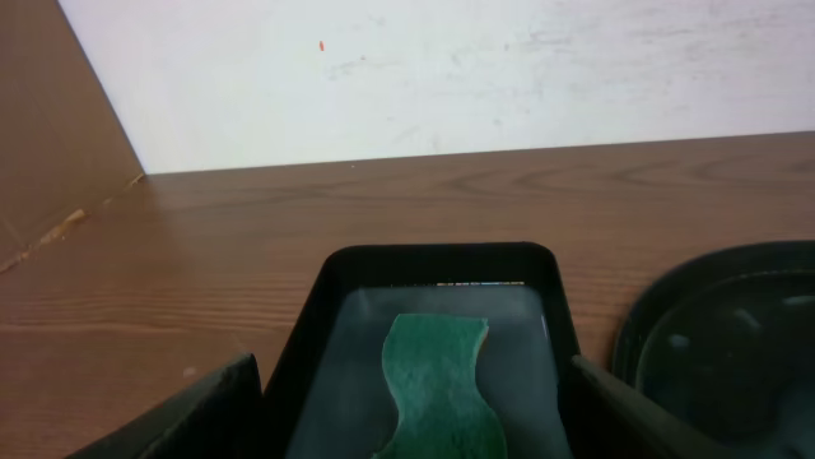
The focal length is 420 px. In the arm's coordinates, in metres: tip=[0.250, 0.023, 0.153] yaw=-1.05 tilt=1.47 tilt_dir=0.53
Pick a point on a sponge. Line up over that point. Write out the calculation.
Sponge: pixel (448, 427)
Where the gripper would land: below the image
Offset right in the image ≈ 0.008 m
Offset up in the image ≈ 0.068 m
Image right, in the arm's axes = (cos(yaw), sin(yaw)) = (cos(-1.05), sin(-1.05)) = (0.498, -0.867)
Image up, in the arm's axes = (-sin(yaw), cos(yaw)) = (0.867, 0.498)
Move = offset right × image right + offset up × image up = 0.008 × (0.498, -0.867) + 0.068 × (0.867, 0.498) = (0.063, 0.027) m
Target = tip + move = (0.250, 0.023) + (0.063, 0.027) = (0.313, 0.050) m
Length of the move = √(0.063² + 0.027²) = 0.069 m
Lined up already (within 0.02 m)? 0.069 ≥ 0.02, so no
